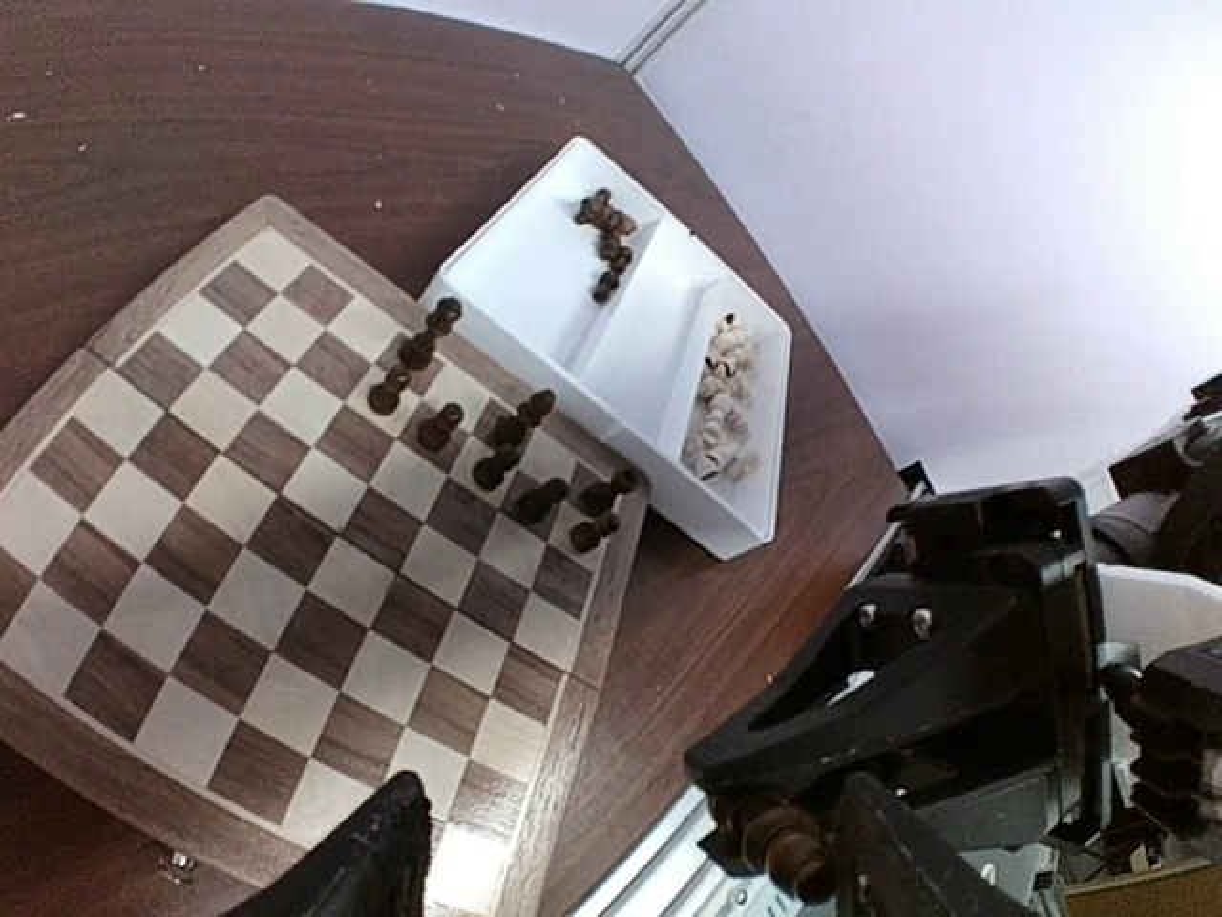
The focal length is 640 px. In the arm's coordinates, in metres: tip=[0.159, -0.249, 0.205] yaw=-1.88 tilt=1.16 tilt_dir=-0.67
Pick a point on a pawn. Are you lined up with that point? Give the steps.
Pawn: at (587, 533)
Spot straight below the gripper: (348, 822)
Offset right in the image ~ 0.095 m
Offset up in the image ~ 0.156 m
Image right, in the arm's axes = (cos(yaw), sin(yaw)) = (cos(-1.88), sin(-1.88)) = (-0.304, -0.953)
Image up, in the arm's axes = (-sin(yaw), cos(yaw)) = (0.953, -0.304)
Move = offset right * image right + offset up * image up = 0.095 * (-0.304, -0.953) + 0.156 * (0.953, -0.304) = (0.120, -0.138) m
Target = tip + move = (0.159, -0.249) + (0.120, -0.138) = (0.279, -0.387) m
Distance to move = sqrt(0.120**2 + (-0.138)**2) = 0.183 m
Lined up (within 0.02 m)? 0.183 >= 0.02, so no
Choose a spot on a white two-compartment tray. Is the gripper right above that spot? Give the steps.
White two-compartment tray: at (621, 362)
Spot straight below the gripper: (348, 822)
Offset right in the image ~ 0.136 m
Offset up in the image ~ 0.328 m
Image right, in the arm's axes = (cos(yaw), sin(yaw)) = (cos(-1.88), sin(-1.88)) = (-0.304, -0.953)
Image up, in the arm's axes = (-sin(yaw), cos(yaw)) = (0.953, -0.304)
Move = offset right * image right + offset up * image up = 0.136 * (-0.304, -0.953) + 0.328 * (0.953, -0.304) = (0.271, -0.229) m
Target = tip + move = (0.159, -0.249) + (0.271, -0.229) = (0.430, -0.478) m
Distance to move = sqrt(0.271**2 + (-0.229)**2) = 0.355 m
Lined up (within 0.02 m)? 0.355 >= 0.02, so no
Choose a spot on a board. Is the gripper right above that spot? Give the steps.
Board: at (273, 600)
Spot straight below the gripper: (348, 822)
Offset right in the image ~ -0.045 m
Offset up in the image ~ 0.078 m
Image right, in the arm's axes = (cos(yaw), sin(yaw)) = (cos(-1.88), sin(-1.88)) = (-0.304, -0.953)
Image up, in the arm's axes = (-sin(yaw), cos(yaw)) = (0.953, -0.304)
Move = offset right * image right + offset up * image up = -0.045 * (-0.304, -0.953) + 0.078 * (0.953, -0.304) = (0.088, 0.019) m
Target = tip + move = (0.159, -0.249) + (0.088, 0.019) = (0.247, -0.230) m
Distance to move = sqrt(0.088**2 + 0.019**2) = 0.090 m
Lined up (within 0.02 m)? 0.090 >= 0.02, so no
